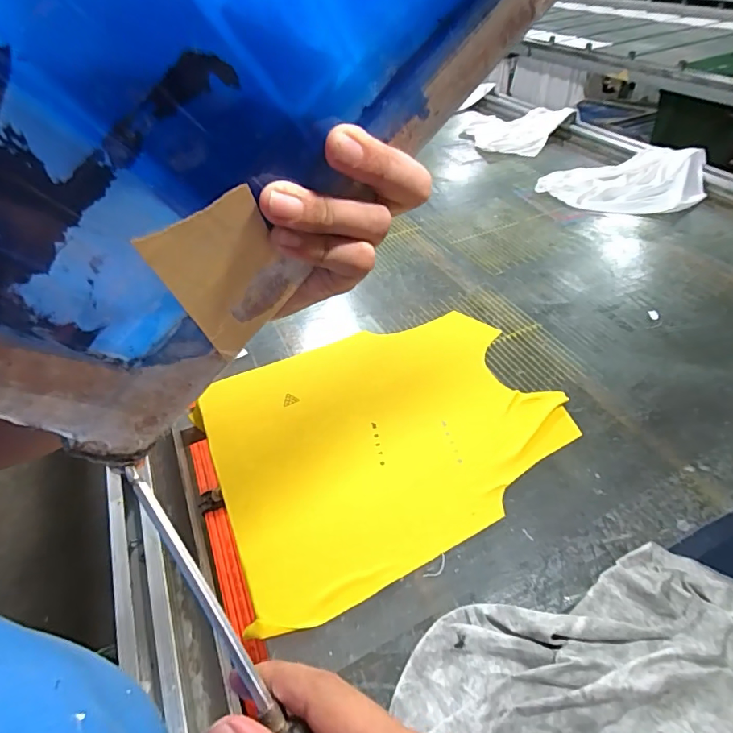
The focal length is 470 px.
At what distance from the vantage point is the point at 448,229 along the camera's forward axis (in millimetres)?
1027

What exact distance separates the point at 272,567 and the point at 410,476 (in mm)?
190

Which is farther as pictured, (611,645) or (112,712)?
(611,645)

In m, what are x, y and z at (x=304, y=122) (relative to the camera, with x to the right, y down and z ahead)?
(-0.024, -0.094, 0.181)

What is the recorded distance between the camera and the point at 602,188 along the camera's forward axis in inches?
43.36

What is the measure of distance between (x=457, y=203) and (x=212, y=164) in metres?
1.06

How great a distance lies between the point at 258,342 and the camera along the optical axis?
2.614ft

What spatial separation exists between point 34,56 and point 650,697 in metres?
0.55

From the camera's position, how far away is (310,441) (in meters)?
0.64

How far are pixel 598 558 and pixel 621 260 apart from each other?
0.61m

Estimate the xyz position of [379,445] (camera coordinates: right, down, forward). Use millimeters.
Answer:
(17, 103, 620)

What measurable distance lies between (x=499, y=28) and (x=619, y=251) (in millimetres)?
838

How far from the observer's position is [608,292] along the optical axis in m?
0.82

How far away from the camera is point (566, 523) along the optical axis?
0.53 m

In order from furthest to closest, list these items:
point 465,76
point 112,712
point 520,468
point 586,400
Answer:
point 586,400
point 520,468
point 112,712
point 465,76

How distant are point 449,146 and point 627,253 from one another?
0.72 m

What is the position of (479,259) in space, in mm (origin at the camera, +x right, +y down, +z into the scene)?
(224, -211, 936)

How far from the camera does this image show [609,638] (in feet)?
1.41

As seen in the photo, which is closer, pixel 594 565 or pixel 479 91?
pixel 594 565

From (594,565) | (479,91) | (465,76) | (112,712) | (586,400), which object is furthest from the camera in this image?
(479,91)

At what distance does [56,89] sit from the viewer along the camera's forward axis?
0.13 m

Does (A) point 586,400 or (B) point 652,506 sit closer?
(B) point 652,506

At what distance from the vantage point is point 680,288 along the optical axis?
81.7 cm
